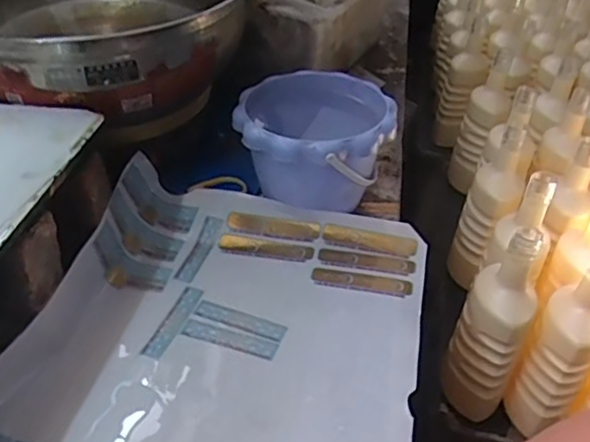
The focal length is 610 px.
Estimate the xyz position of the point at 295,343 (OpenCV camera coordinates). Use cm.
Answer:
(0.1, 10.3, 51.4)

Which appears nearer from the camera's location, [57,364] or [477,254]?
[57,364]

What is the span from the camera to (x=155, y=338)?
0.517 metres

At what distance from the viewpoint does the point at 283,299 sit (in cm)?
54.9

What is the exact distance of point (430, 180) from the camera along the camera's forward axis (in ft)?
4.271

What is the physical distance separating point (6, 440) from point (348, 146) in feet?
1.172

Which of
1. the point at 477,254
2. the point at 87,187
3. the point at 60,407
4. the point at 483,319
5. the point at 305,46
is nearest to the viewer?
the point at 60,407

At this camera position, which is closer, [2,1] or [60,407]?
[60,407]

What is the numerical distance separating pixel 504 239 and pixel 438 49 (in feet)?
2.970

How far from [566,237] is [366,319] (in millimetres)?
353

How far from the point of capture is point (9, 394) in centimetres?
44.4

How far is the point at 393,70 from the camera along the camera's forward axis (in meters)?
0.928

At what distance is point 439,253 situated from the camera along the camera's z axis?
48.91 inches

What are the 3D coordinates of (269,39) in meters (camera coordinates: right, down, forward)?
(-0.031, -0.226, 0.756)

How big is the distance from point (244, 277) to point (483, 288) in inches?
10.98

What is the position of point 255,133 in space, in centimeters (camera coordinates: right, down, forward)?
(-3.6, -8.0, 55.8)

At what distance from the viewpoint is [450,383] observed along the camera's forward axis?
754mm

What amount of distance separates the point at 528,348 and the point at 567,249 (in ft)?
0.445

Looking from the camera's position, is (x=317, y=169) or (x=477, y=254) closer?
(x=317, y=169)

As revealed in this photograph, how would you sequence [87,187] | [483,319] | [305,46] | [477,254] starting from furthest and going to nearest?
[477,254]
[305,46]
[483,319]
[87,187]

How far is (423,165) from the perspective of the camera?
130.7cm

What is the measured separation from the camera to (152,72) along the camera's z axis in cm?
54.3

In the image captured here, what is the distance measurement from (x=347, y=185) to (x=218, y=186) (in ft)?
0.490
